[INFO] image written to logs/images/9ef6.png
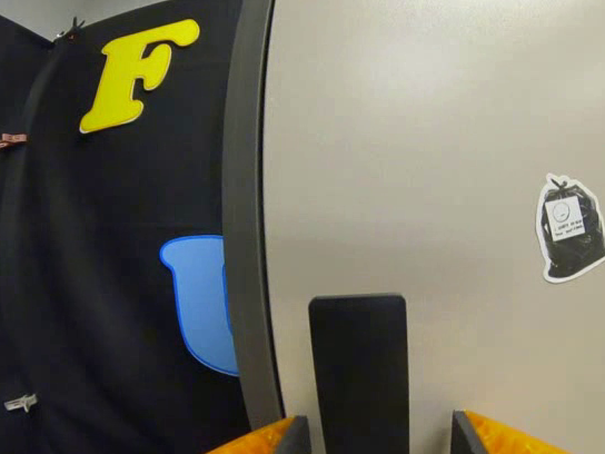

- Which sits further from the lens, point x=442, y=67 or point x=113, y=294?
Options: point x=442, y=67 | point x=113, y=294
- point x=113, y=294
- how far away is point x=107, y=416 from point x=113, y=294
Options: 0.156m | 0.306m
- 0.306m
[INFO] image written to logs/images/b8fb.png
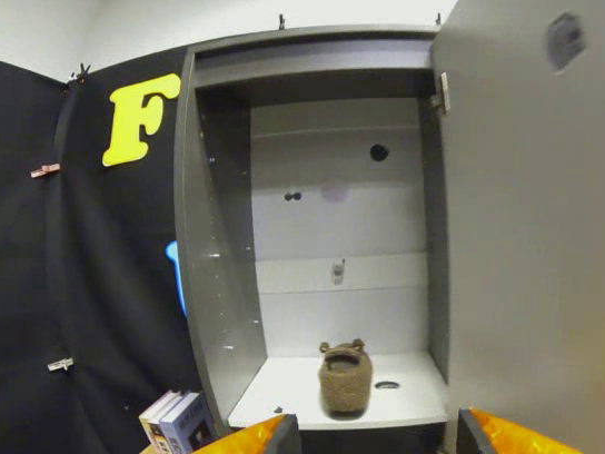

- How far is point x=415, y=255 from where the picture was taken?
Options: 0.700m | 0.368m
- 0.700m
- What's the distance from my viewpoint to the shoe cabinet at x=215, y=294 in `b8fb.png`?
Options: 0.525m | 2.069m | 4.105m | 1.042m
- 0.525m
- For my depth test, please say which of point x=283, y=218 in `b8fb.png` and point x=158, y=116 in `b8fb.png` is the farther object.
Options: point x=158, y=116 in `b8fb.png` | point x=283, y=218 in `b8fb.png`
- point x=158, y=116 in `b8fb.png`
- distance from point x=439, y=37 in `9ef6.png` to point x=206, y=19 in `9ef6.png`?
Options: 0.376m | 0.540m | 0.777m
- 0.777m
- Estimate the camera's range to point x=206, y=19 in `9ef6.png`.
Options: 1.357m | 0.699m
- 0.699m
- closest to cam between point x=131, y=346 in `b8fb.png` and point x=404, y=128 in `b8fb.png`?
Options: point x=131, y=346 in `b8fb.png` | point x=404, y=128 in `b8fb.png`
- point x=404, y=128 in `b8fb.png`
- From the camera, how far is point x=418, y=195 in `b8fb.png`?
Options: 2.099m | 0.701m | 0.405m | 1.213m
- 0.701m
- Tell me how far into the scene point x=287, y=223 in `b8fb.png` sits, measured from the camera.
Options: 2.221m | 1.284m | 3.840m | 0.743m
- 0.743m
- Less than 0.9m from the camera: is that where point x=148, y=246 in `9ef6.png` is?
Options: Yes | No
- Yes
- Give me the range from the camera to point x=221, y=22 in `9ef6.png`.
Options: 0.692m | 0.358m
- 0.692m
